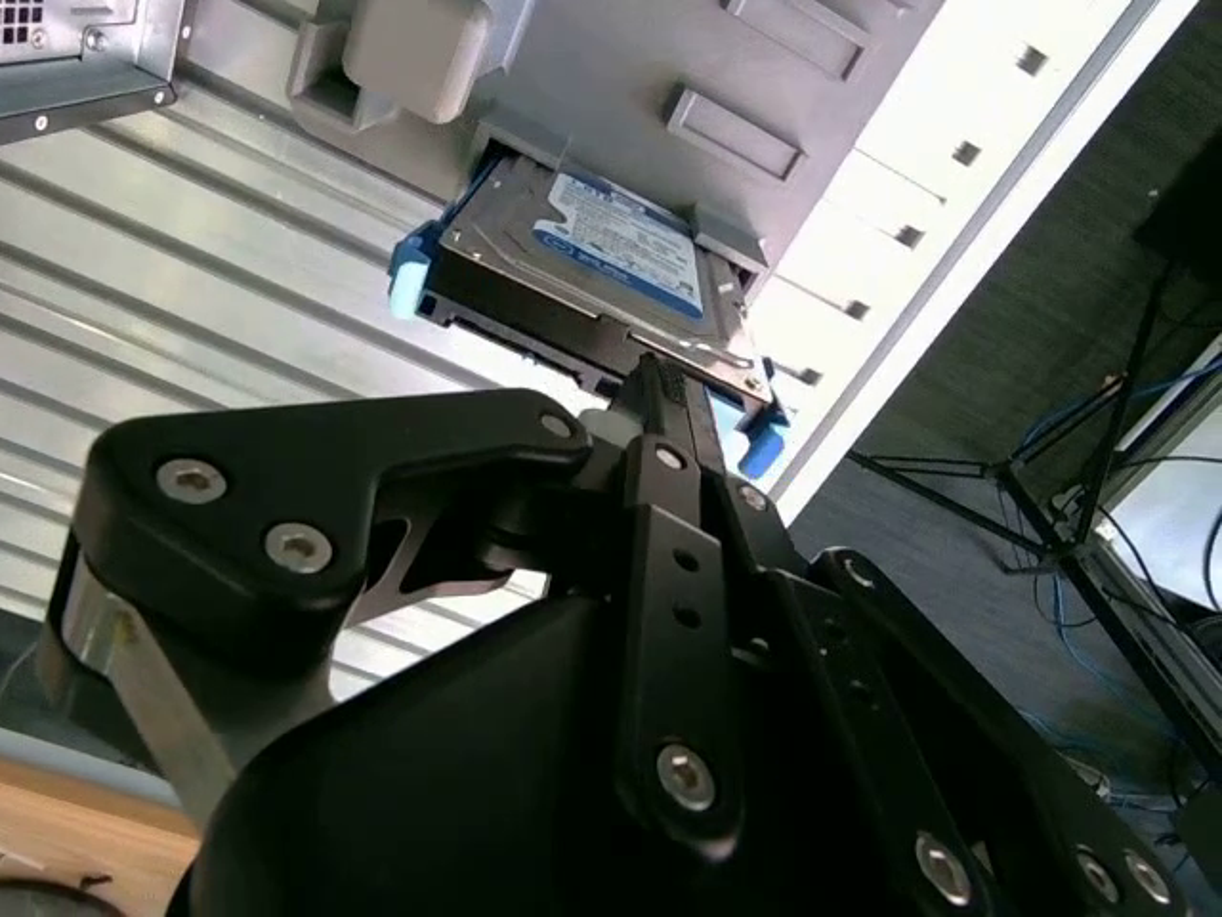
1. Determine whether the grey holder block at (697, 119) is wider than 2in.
no
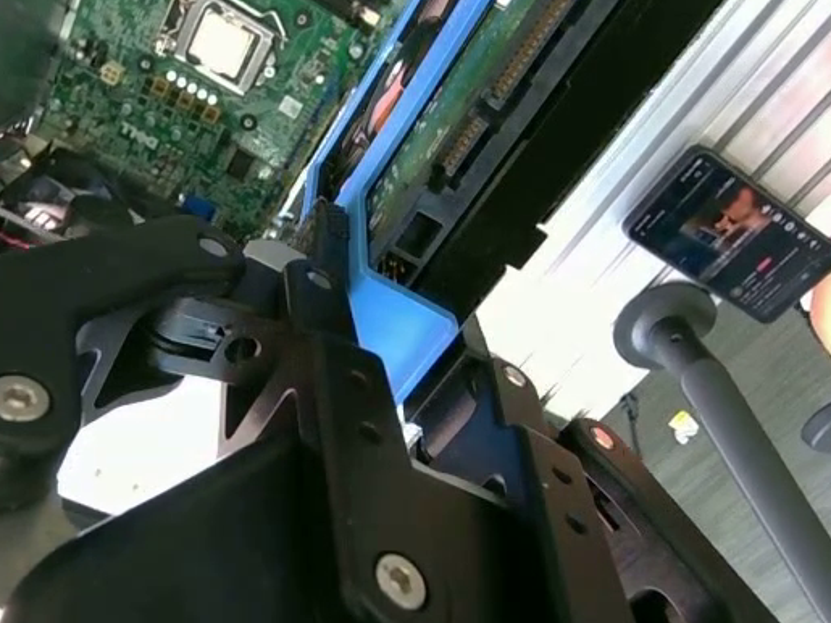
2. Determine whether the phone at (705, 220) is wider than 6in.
no
